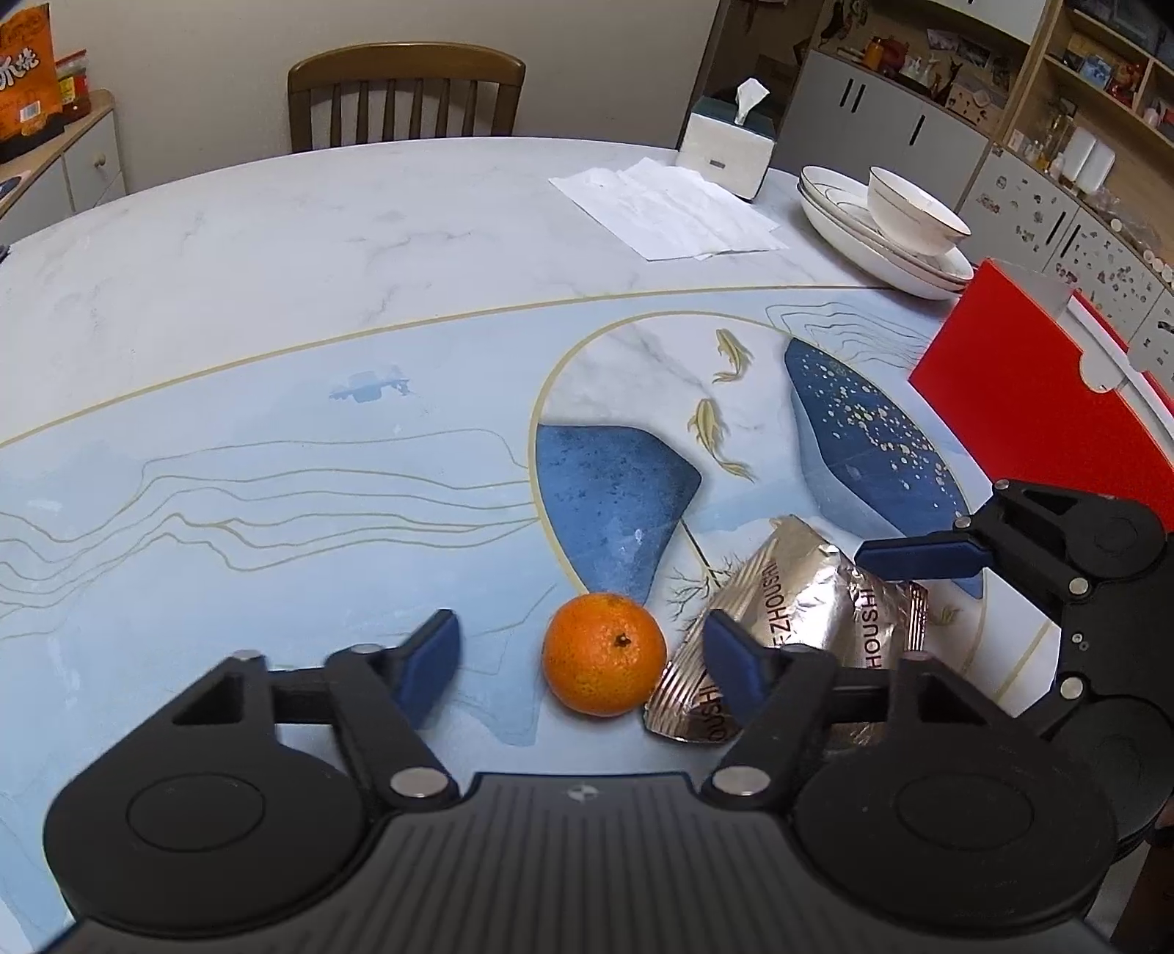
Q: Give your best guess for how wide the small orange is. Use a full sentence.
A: For the small orange, the width is 3.5 cm.
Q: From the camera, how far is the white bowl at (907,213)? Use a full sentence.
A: Measured from the camera, the white bowl at (907,213) is 37.9 cm away.
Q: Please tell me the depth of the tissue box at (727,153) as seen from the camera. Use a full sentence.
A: The tissue box at (727,153) has a depth from the camera of 44.9 cm.
